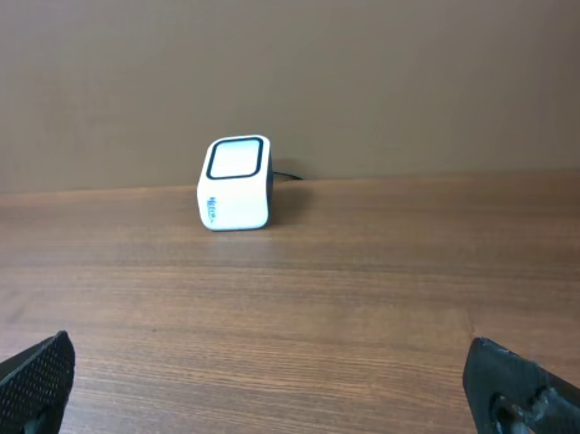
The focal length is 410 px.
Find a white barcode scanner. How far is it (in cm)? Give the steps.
Position in the image: (236, 182)
Opposite edges: (198, 182), (271, 182)
Size in pixels = 271 − 198 = 73 px
Physical size ≈ 9.3 cm
Depth = focal length × physical size / size in pixels = 410 × 9.3 / 73 = 52.2 cm
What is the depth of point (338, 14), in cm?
51.2
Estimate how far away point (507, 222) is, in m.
0.45
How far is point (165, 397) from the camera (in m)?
0.31
